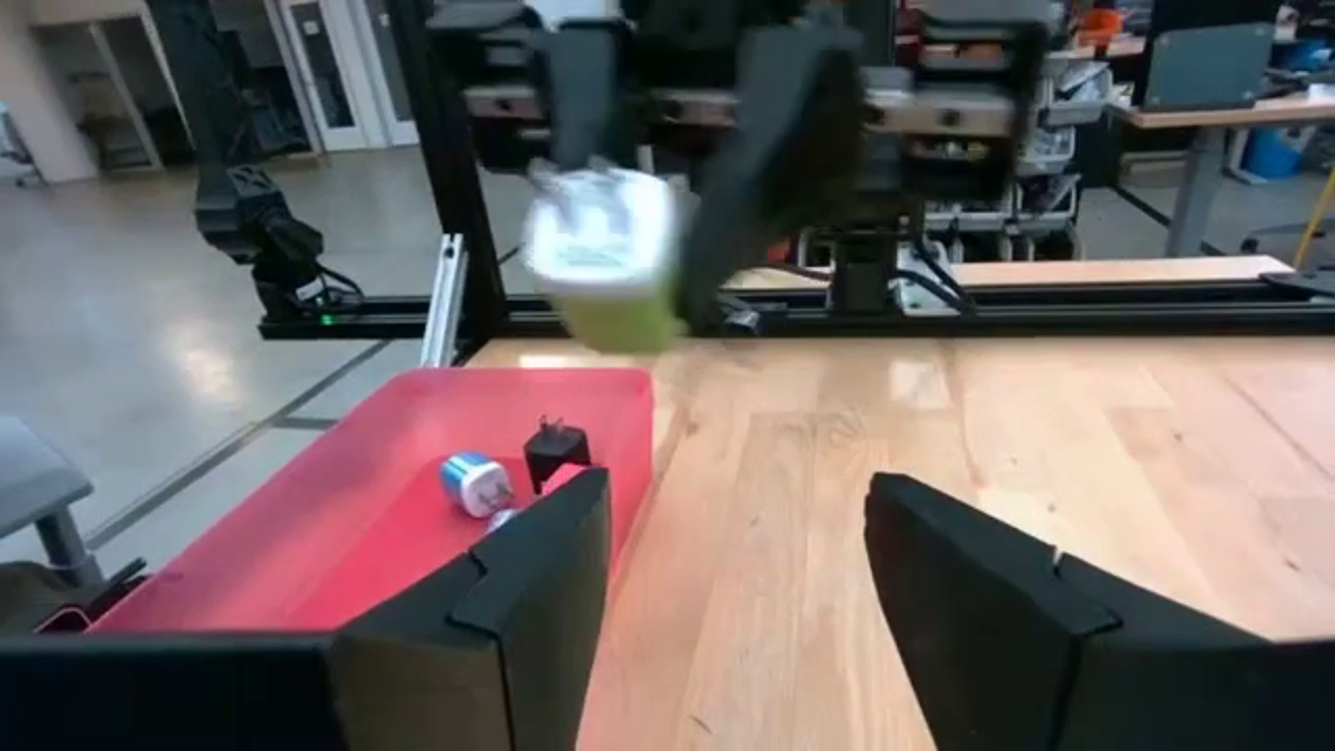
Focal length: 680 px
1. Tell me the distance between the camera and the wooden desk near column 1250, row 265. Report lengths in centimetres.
59.1
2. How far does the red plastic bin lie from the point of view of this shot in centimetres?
42.0
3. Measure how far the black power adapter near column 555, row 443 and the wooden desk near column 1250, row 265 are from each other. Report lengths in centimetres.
62.7
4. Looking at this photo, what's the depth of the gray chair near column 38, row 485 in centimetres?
65.4
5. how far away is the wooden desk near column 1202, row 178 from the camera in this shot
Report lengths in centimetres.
195.8
